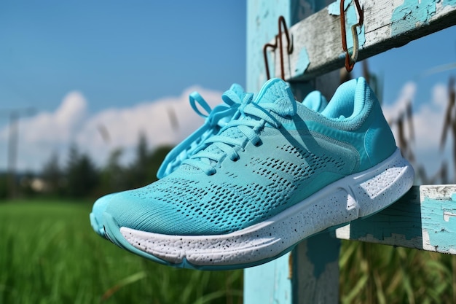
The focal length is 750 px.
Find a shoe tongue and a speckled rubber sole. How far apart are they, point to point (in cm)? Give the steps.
Shoe tongue: pixel (277, 95), depth: about 62.5 cm
Speckled rubber sole: pixel (277, 226), depth: about 58.9 cm
Difference across the image: about 10.5 cm
Depth difference = 62.5 - 58.9 = 3.6 cm
Distance = sqrt(difference across the image^2 + depth difference^2) = sqrt(10.5^2 + 3.6^2) = 11.1 cm
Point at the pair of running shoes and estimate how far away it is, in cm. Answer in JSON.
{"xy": [261, 178], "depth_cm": 59.9}
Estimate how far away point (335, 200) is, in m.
0.62
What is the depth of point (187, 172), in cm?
61.5
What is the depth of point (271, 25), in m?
0.83
